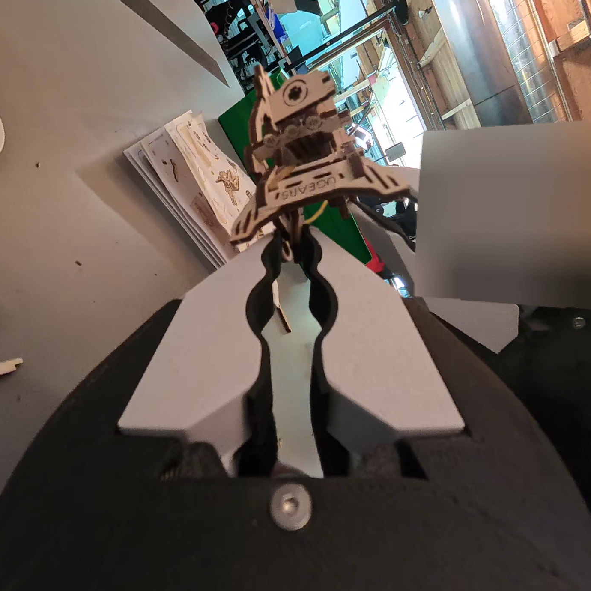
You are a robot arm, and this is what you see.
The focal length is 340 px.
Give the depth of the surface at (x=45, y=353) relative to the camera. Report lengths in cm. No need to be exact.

About 12 cm

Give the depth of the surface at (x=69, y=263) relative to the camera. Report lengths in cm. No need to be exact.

About 15 cm

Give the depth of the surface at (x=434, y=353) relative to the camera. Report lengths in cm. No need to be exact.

About 8 cm

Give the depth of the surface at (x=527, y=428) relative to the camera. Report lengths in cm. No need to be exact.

About 7 cm

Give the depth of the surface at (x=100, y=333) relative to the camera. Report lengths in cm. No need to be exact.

About 15 cm

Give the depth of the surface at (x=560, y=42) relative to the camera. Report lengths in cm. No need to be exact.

About 303 cm

